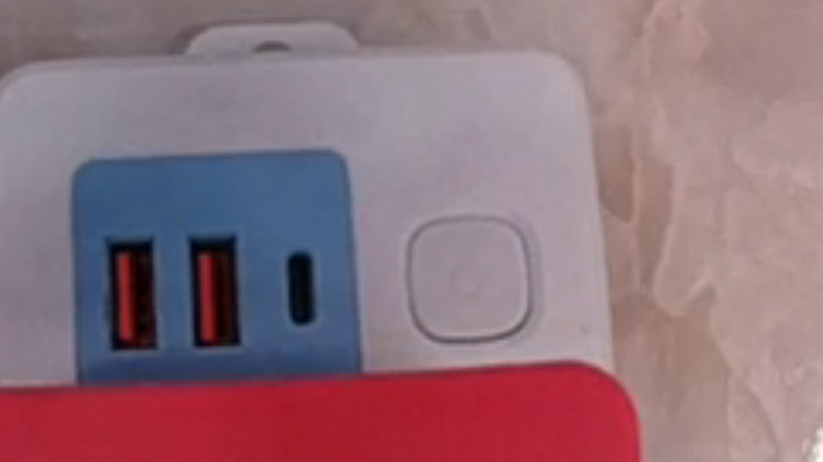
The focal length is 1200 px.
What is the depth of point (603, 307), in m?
0.144
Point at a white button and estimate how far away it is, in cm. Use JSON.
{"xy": [471, 283], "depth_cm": 14.4}
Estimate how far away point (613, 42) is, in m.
0.184
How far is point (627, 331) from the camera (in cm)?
17.2
